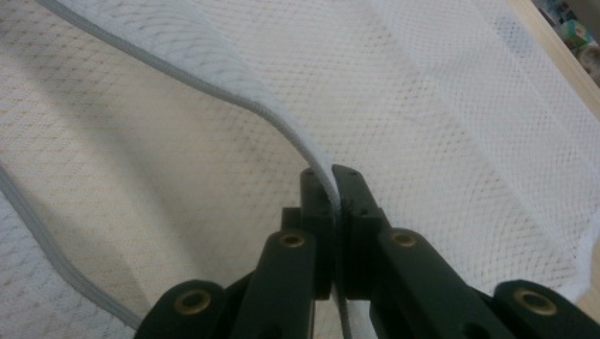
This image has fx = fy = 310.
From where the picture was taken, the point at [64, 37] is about sixteen centimetres away.
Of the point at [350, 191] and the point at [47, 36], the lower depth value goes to the point at [350, 191].
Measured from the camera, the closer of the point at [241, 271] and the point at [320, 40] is the point at [241, 271].
